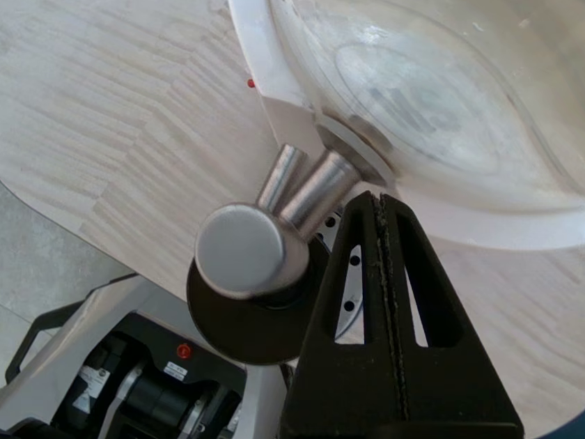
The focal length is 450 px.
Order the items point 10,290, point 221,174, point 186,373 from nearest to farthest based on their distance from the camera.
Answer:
point 221,174, point 186,373, point 10,290

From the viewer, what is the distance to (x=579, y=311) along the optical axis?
369 millimetres

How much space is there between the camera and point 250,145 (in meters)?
0.40

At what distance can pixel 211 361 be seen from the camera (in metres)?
0.90

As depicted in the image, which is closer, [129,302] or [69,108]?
[69,108]

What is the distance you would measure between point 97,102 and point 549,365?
454 millimetres

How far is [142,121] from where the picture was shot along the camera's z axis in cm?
40.3

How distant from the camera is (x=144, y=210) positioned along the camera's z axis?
0.40 m

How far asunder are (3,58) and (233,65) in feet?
0.65

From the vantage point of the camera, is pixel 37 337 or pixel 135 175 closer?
pixel 135 175

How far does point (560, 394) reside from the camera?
14.40 inches

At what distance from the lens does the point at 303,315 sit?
0.736 feet

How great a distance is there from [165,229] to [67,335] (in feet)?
2.21

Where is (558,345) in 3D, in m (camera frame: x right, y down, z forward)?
(0.233, 0.111, 0.368)

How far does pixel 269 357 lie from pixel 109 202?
0.24 metres

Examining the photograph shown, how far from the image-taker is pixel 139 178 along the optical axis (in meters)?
0.40

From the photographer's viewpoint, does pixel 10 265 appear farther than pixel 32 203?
Yes

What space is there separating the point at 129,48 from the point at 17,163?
138 millimetres

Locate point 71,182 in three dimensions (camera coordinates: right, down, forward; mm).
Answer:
(-188, -32, 404)

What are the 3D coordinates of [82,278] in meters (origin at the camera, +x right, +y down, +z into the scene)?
(-0.528, 0.149, 1.183)

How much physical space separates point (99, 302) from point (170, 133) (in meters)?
0.64

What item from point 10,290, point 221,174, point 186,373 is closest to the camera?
point 221,174

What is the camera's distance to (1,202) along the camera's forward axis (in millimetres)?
1214
